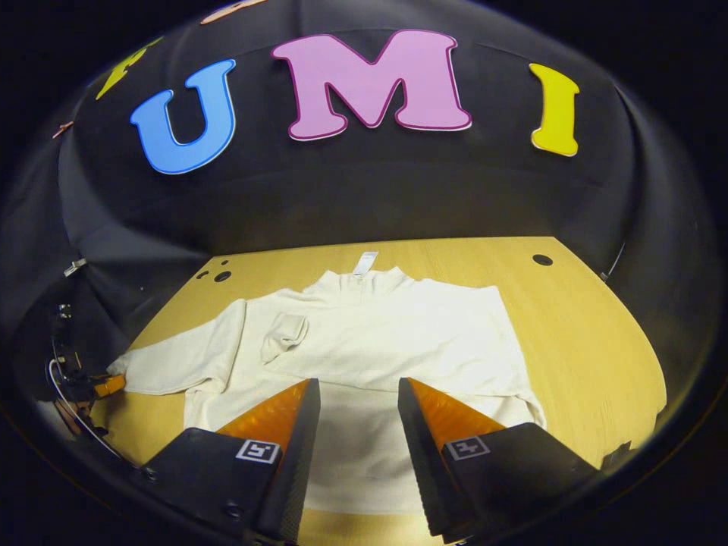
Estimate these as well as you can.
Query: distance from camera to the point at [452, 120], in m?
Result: 0.370 meters
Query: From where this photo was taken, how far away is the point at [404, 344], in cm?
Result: 34.0 centimeters
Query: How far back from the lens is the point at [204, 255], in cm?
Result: 65.5 centimeters
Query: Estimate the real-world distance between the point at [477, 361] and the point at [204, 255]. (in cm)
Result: 78.3 centimeters
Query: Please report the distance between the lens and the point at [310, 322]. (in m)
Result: 0.401 meters
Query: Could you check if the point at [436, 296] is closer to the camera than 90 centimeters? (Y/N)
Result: Y
